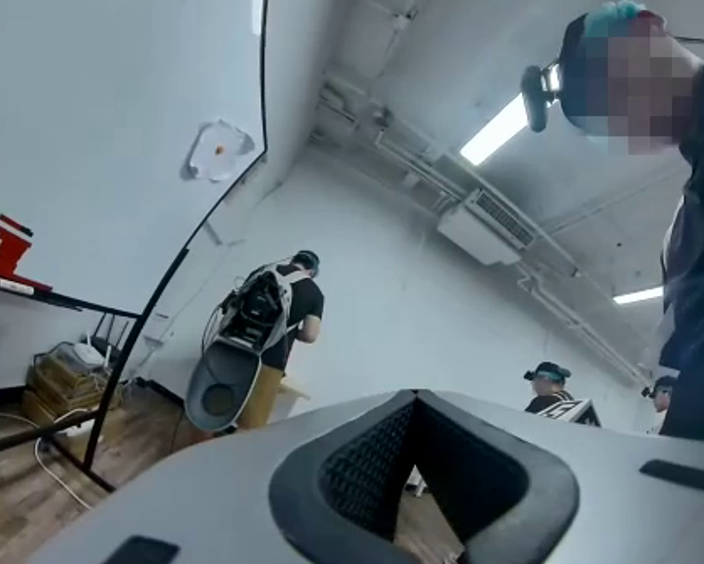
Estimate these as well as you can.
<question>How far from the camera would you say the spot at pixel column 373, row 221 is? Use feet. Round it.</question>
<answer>9 ft</answer>
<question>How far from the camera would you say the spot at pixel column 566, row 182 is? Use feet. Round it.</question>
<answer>6 ft</answer>
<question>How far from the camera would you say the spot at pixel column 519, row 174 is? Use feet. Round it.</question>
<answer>7 ft</answer>
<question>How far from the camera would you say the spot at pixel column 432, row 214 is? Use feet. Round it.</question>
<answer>10 ft</answer>
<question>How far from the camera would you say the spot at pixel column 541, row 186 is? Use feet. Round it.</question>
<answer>7 ft</answer>
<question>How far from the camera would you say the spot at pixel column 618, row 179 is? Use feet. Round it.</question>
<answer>5 ft</answer>
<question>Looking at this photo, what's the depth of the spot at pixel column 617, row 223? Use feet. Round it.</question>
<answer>6 ft</answer>
